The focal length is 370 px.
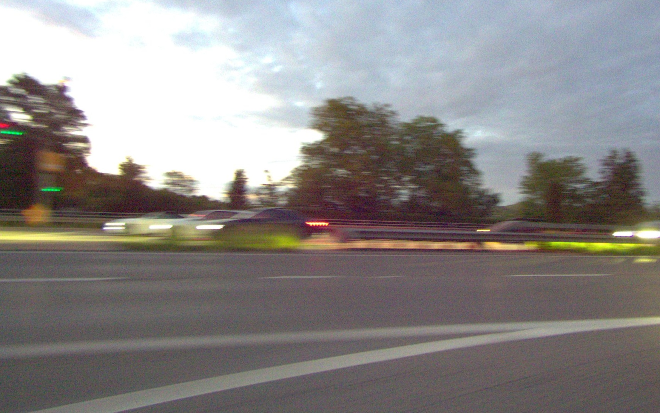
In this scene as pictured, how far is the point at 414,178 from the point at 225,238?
93.5 feet

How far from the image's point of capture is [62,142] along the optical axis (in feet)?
95.0

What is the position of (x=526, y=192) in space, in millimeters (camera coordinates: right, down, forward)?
(27726, -1956, 51519)

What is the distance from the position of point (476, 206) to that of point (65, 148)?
1557 inches

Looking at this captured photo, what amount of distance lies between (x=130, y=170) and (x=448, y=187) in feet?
105

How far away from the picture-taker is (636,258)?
12889 mm

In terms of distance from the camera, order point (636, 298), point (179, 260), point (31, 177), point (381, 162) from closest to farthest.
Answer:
point (636, 298)
point (179, 260)
point (31, 177)
point (381, 162)

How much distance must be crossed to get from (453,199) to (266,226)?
26.1m

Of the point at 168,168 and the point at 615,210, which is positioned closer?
the point at 168,168

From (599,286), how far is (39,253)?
1316 cm

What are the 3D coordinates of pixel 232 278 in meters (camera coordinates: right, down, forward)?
(-1.90, 1.35, 7.31)

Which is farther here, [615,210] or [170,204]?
[615,210]

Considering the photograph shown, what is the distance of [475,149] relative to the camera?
39.0 m

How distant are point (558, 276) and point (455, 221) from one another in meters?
30.3

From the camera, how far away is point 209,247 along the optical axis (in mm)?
12183

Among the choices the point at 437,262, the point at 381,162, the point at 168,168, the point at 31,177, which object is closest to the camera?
the point at 437,262

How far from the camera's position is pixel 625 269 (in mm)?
10110

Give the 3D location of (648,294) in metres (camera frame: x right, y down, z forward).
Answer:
(6.25, 1.65, 7.03)

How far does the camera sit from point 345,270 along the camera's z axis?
8.66m

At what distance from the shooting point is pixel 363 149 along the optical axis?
134 feet

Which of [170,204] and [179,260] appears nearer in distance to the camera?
[179,260]

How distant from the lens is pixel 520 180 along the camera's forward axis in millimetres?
52312

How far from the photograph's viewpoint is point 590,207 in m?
45.5
